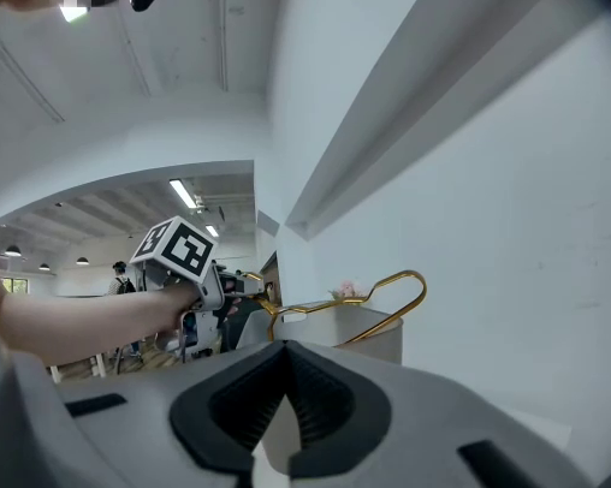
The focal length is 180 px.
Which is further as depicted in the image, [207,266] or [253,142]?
[253,142]

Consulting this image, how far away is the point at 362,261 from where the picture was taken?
700mm

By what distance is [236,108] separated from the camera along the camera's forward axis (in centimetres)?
153.1

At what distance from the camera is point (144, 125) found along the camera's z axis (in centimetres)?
123.8

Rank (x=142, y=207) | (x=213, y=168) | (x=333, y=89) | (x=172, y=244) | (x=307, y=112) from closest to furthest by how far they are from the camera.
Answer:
(x=172, y=244)
(x=333, y=89)
(x=307, y=112)
(x=213, y=168)
(x=142, y=207)

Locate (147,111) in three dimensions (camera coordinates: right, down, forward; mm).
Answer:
(-1622, -1463, 1267)

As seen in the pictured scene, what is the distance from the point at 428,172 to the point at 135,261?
1.868 feet

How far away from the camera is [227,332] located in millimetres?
1440

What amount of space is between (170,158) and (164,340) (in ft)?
5.67

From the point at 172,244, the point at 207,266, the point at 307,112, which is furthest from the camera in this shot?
the point at 307,112

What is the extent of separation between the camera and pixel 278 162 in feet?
4.34

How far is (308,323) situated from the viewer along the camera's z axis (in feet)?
1.79

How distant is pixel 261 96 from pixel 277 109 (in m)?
0.77

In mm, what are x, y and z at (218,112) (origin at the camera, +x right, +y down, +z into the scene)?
(-829, -1332, 1471)

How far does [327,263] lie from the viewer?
1026 mm

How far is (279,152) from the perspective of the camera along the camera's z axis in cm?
126.2

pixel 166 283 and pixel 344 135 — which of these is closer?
pixel 166 283

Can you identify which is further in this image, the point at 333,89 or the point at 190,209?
the point at 190,209

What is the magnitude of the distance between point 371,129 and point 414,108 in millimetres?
138

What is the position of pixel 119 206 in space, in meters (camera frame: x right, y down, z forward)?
(-4.714, -1.063, 3.251)

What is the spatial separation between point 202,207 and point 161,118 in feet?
8.04

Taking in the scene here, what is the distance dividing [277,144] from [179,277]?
139.1 cm

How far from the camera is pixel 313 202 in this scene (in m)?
1.00
